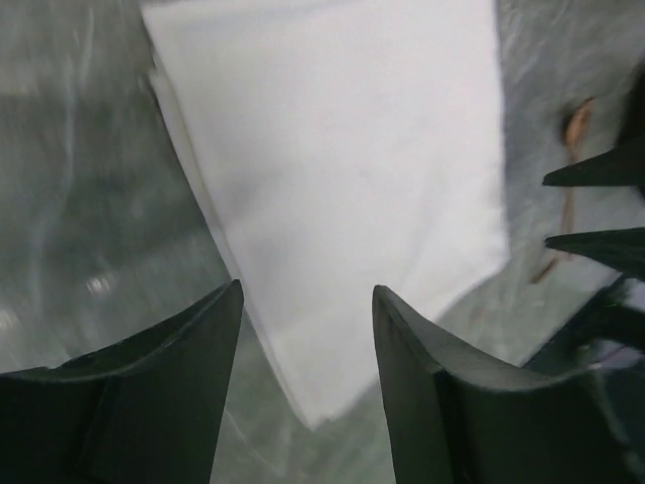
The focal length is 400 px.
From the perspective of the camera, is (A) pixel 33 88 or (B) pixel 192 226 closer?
(A) pixel 33 88

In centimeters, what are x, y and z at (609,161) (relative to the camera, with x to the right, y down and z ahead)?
(20.5, -5.9, 27.7)

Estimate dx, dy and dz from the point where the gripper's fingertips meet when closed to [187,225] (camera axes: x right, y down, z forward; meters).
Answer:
(-0.063, -0.028, 0.054)

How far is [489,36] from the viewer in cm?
31.0

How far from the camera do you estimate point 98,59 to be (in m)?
0.164

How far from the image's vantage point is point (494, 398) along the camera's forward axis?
4.4cm

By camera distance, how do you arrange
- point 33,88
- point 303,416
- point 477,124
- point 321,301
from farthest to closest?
point 477,124, point 303,416, point 321,301, point 33,88

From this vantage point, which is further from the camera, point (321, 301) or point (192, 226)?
point (321, 301)

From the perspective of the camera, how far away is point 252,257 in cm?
23.0

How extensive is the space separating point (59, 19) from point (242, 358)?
190mm

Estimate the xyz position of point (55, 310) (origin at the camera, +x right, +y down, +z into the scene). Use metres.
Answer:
(-0.120, 0.030, 0.176)

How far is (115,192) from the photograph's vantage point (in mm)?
179

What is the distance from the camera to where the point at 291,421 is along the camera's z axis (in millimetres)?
281

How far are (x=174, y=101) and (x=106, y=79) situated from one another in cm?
2.9

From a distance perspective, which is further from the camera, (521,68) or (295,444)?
(521,68)

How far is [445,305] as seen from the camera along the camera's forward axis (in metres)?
0.359

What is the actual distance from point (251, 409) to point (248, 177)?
150mm

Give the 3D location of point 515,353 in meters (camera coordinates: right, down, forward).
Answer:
(0.238, 0.133, 0.479)

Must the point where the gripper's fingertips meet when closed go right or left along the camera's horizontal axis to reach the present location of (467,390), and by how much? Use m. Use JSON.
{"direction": "right", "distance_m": 0.025}

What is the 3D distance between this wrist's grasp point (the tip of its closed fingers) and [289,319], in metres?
0.112

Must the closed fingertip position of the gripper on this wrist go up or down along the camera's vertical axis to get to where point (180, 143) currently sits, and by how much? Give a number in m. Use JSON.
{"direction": "up", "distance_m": 0.067}

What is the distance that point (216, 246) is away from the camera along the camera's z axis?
0.215 meters

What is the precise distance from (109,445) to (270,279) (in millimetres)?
179

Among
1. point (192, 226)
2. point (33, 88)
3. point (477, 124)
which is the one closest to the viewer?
point (33, 88)

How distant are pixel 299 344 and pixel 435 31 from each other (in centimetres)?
23.6

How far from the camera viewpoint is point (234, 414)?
24.9 cm

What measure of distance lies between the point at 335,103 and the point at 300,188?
0.055 m
